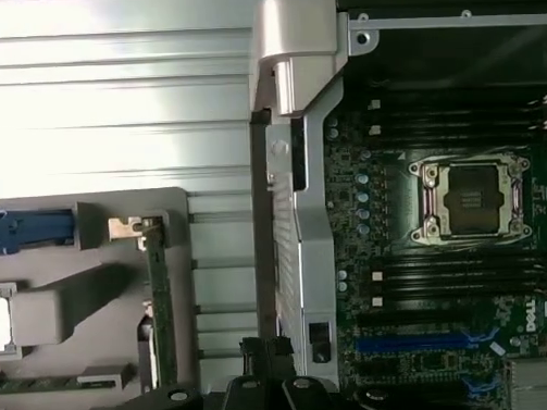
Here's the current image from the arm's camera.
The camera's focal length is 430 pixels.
The processor socket — depth (cm)? Number only.
=> 37
is point x=208, y=57 further away than 80 cm from cam
=> no
Point x=159, y=173 is how far from the camera (cm)? Number only.
=> 37
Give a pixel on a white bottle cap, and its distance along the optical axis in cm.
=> not in frame
